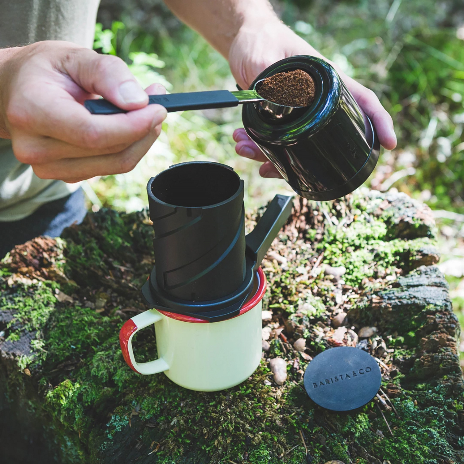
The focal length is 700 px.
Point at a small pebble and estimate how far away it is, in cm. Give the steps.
Pixel: (279, 370)
Edge pixels: (276, 358), (281, 384)
Apparent size = sqrt((281 - 276)^2 + (384 - 358)^2) = 26 px
Actual size: about 2.2 cm
Depth = focal length * actual size / apparent size = 700 * 2.2 / 26 = 59.2 cm
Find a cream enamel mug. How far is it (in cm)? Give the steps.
Pixel: (201, 345)
Edge pixels: (123, 355), (259, 337)
Apparent size = sqrt((259 - 123)^2 + (355 - 337)^2) = 137 px
Actual size: about 10.1 cm
Depth = focal length * actual size / apparent size = 700 * 10.1 / 137 = 51.6 cm
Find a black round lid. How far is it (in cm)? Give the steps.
Pixel: (342, 378)
Edge pixels: (304, 383), (380, 374)
Apparent size = sqrt((380 - 304)^2 + (383 - 374)^2) = 77 px
Actual size: about 5.8 cm
Depth = focal length * actual size / apparent size = 700 * 5.8 / 77 = 52.7 cm
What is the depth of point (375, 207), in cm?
68.0
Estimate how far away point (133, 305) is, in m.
0.609
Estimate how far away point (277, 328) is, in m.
0.587
